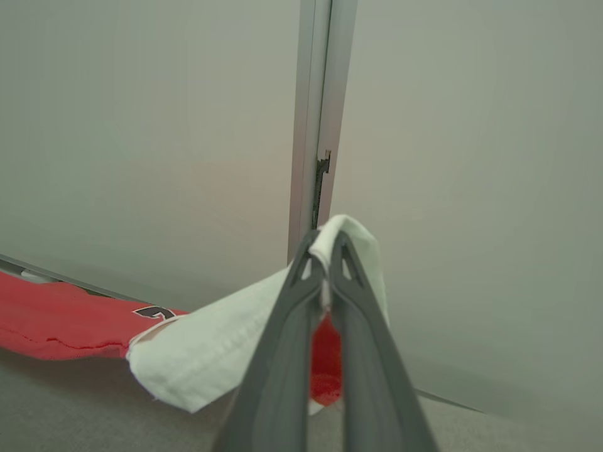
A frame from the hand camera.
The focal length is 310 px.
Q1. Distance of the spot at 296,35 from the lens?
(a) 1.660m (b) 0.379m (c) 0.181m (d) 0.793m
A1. (b) 0.379m

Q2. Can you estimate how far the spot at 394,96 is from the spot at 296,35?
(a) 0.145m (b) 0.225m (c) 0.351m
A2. (a) 0.145m

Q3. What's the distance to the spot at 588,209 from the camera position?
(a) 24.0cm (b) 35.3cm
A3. (b) 35.3cm

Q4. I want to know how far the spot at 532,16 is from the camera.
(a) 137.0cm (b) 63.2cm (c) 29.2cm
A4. (c) 29.2cm

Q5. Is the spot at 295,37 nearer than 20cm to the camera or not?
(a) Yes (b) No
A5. (b) No

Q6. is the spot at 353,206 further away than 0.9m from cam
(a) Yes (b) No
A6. (b) No

